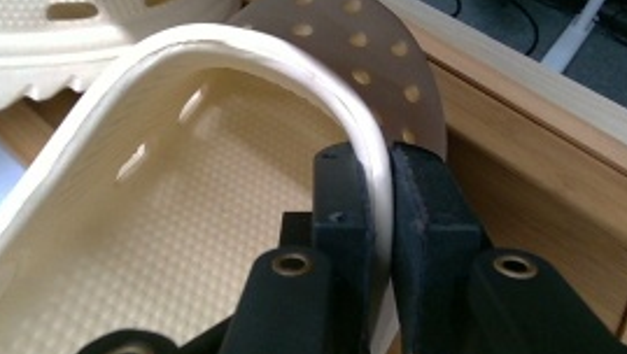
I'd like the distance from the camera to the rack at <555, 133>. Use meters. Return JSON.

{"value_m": 0.281}

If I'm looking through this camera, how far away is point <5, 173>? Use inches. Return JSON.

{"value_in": 8.9}

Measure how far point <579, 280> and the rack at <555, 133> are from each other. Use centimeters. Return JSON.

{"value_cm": 9.2}

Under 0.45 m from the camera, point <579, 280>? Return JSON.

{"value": true}

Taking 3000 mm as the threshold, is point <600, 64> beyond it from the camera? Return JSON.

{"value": false}

